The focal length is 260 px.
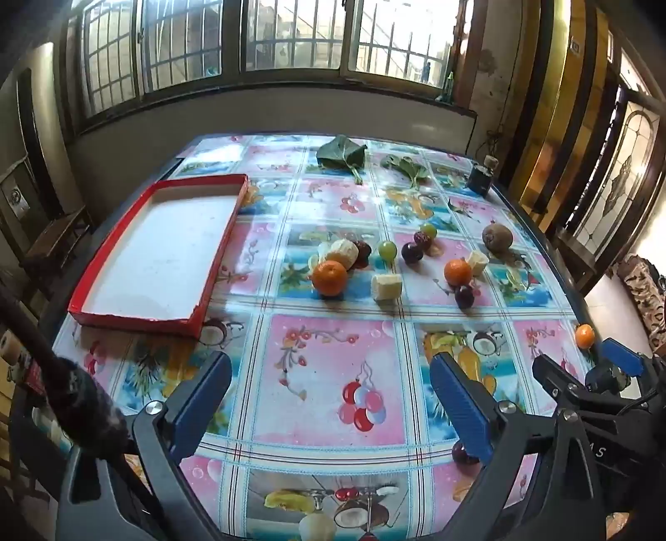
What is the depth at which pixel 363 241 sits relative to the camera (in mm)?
349

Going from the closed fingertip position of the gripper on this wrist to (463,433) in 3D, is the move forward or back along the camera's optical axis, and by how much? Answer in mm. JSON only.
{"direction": "back", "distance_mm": 58}

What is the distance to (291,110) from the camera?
1101mm

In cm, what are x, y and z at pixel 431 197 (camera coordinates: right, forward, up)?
(22.7, 52.5, 19.0)

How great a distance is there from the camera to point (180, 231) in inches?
15.45

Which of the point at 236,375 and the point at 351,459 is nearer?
the point at 351,459

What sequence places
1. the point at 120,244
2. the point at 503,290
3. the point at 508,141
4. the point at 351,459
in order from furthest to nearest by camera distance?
1. the point at 508,141
2. the point at 120,244
3. the point at 503,290
4. the point at 351,459

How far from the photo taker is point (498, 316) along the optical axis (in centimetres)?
28.9

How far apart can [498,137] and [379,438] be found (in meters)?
1.730

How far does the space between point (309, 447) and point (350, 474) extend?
0.042 m

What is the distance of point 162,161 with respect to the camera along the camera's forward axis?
1.173 metres

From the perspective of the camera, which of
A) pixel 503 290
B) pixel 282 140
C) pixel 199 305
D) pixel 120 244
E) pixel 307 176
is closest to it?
pixel 199 305

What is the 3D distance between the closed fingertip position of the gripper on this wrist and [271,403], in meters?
0.124

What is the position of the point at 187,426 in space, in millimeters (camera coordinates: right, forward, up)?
(-48, 66, -49)

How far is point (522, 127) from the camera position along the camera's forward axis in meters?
0.931

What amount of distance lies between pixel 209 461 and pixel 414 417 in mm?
189

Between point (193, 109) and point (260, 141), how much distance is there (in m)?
0.771

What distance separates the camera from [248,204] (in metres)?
0.460

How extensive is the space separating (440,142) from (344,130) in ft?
1.890

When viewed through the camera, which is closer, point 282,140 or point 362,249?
point 362,249

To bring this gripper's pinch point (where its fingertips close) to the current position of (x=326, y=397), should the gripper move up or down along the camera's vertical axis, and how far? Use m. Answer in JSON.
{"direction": "down", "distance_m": 0.072}

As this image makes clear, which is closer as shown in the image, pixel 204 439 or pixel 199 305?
pixel 204 439

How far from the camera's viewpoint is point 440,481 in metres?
0.155

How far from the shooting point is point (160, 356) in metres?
0.231

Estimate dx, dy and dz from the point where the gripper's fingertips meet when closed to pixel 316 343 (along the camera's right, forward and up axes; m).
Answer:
(-0.014, 0.131, -0.029)

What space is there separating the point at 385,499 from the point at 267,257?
1.057ft

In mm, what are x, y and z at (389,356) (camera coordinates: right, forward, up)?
(61, 252, -77)
